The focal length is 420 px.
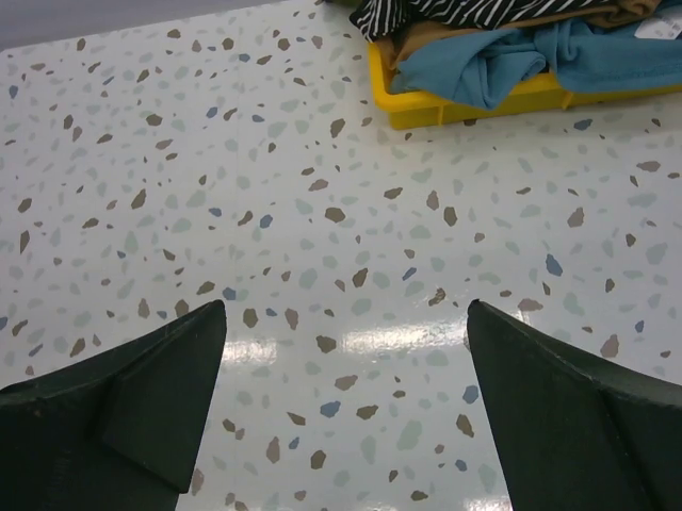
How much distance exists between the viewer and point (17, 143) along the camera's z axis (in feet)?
1.636

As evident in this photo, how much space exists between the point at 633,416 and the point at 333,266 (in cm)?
34.6

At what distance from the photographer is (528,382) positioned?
9.9 centimetres

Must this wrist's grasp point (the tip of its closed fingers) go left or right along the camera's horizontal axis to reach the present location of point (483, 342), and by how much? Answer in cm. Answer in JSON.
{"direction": "right", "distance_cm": 4.4}

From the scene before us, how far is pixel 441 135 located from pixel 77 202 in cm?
40.4

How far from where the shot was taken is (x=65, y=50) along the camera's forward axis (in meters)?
0.536

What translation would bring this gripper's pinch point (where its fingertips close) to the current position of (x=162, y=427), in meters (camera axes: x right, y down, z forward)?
(-0.043, 0.022, -0.050)

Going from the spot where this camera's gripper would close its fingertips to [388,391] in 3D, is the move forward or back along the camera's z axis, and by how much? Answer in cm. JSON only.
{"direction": "forward", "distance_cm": 21.3}

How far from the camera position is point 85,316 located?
0.418 metres

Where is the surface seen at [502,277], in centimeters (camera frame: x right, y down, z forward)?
(13.9, 1.4, 38.1)

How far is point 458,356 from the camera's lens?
14.36 inches

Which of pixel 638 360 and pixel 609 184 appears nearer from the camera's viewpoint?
pixel 638 360

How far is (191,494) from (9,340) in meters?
0.251

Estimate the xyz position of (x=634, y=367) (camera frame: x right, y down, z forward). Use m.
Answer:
(0.237, 0.088, 0.345)

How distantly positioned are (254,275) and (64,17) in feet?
1.496

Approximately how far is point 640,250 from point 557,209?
0.260 feet

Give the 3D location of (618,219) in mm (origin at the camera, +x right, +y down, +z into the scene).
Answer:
(249, -39, 384)

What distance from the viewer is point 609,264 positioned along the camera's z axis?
0.373m

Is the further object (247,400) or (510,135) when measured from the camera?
(510,135)

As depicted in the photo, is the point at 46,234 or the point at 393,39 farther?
the point at 46,234

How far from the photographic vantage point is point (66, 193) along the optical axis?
1.534 feet

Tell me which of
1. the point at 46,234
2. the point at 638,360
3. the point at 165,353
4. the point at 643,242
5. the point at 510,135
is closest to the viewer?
the point at 165,353

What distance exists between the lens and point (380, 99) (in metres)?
0.382

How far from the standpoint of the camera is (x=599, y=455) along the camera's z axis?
0.071m

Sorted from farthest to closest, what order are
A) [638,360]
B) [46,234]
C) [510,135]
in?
[46,234]
[510,135]
[638,360]

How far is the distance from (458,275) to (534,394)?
29.7 cm

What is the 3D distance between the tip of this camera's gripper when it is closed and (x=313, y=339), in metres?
0.243
